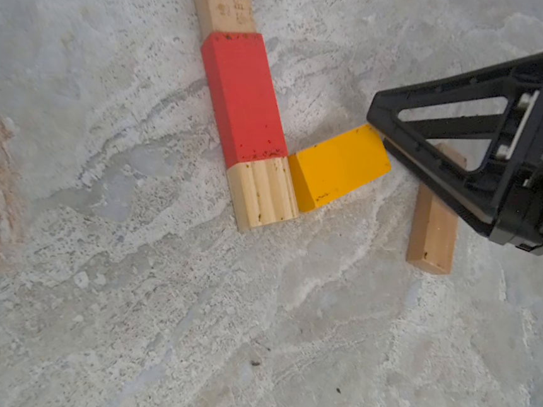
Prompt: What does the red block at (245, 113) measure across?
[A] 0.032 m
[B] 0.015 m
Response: A

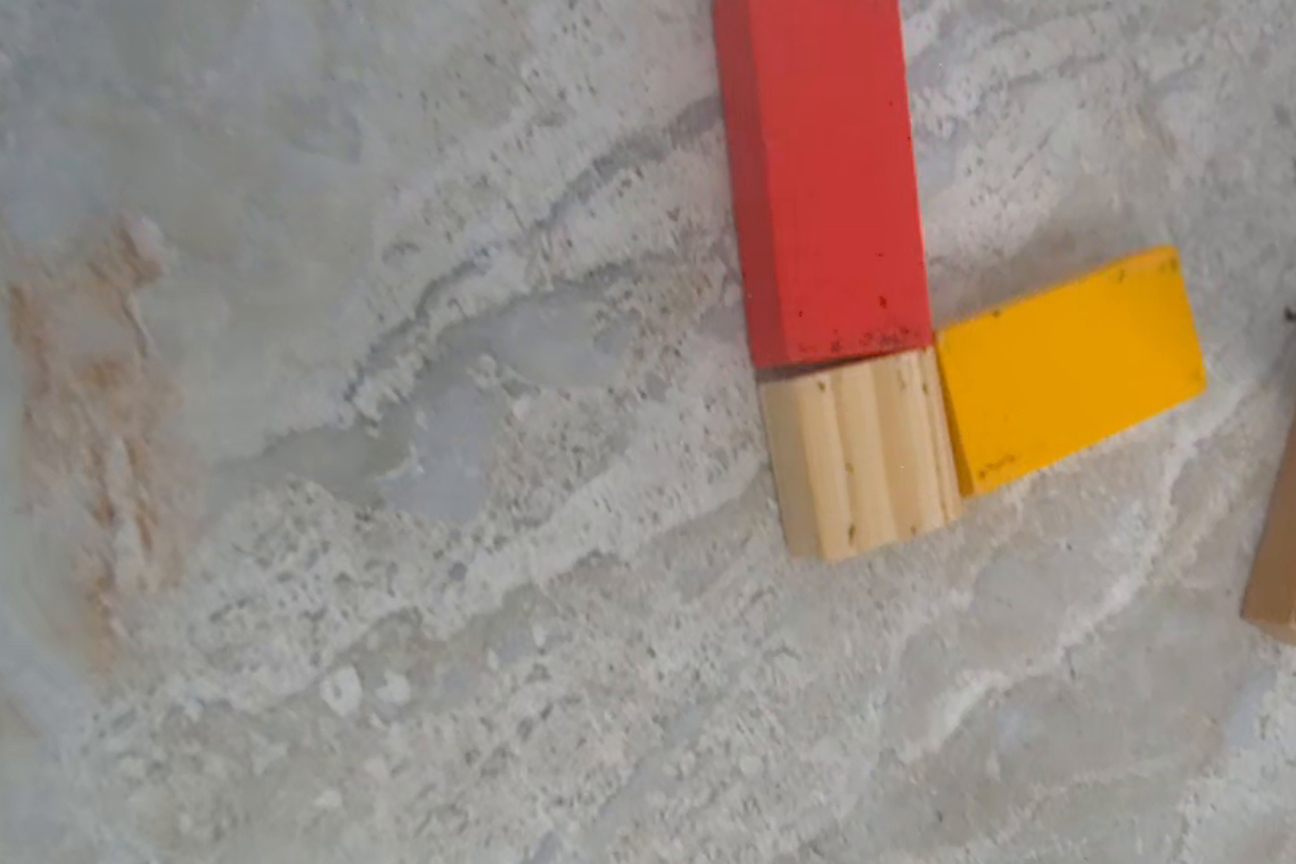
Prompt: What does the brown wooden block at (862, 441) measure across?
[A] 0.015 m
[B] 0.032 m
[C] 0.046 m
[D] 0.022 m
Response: B

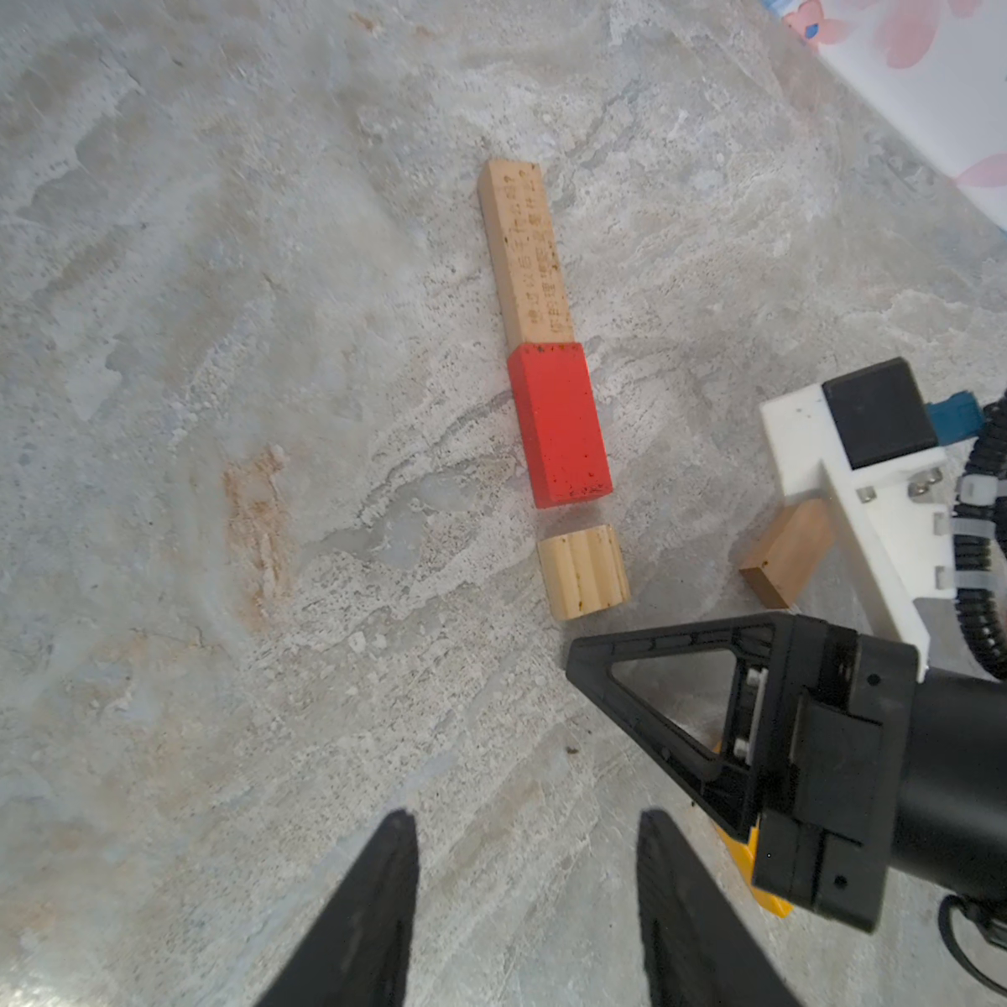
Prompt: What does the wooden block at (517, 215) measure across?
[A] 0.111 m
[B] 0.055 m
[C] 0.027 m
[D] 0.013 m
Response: C

